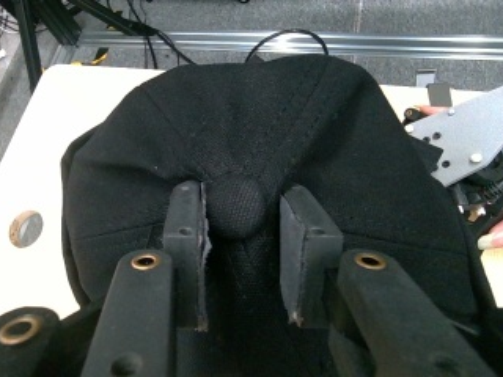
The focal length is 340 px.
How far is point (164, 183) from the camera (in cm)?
10.9
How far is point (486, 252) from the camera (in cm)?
30.8
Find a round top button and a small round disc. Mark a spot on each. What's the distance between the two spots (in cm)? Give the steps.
Round top button: pixel (236, 206), depth ≈ 9.2 cm
Small round disc: pixel (27, 228), depth ≈ 43.4 cm
Offset across the image ≈ 23.8 cm
Depth offset = 43.4 - 9.2 = 34.2 cm
Total distance = sqrt(offset across the image^2 + depth offset^2) = sqrt(23.8^2 + 34.2^2) = 41.7 cm
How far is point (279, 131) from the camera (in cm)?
10.5
